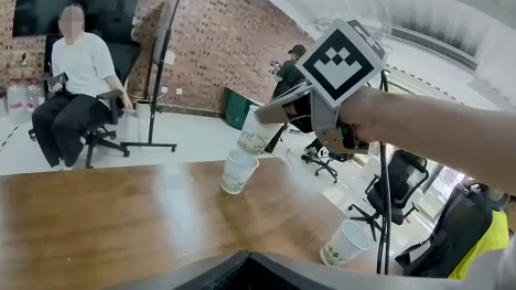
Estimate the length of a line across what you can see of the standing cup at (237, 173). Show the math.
Real size ≈ 6.1 cm
Endpoints: (224, 167), (249, 178)
Apparent size = √((249 − 224)² + (178 − 167)²) = 27 px
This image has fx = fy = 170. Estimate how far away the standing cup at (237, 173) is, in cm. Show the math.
Depth = focal length × real size ÷ apparent size = 170 × 6.1 ÷ 27 = 38.4 cm
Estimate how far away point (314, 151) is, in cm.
299.6
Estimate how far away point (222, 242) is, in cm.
27.4
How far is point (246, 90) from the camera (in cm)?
315.1
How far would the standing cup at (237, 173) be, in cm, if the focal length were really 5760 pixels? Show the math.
Depth = focal length × real size ÷ apparent size = 5760 × 6.1 ÷ 27 = 1301.3 cm
